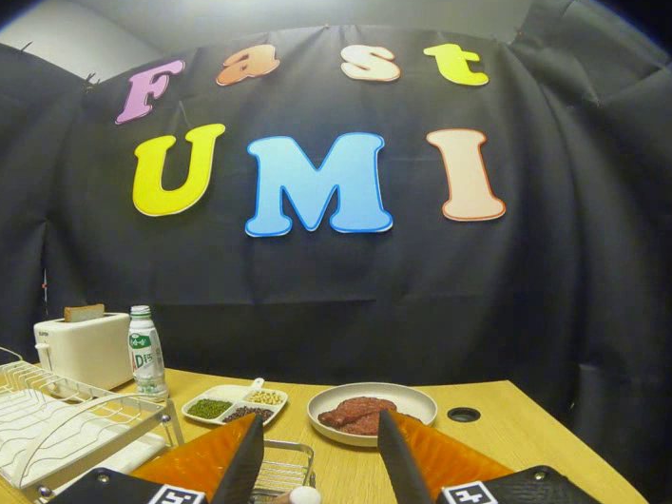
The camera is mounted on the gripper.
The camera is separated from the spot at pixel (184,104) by 0.788 m.
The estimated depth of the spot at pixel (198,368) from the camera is 0.660 m.
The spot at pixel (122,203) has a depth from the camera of 0.741 m.
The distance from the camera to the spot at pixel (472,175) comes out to 0.693 m.
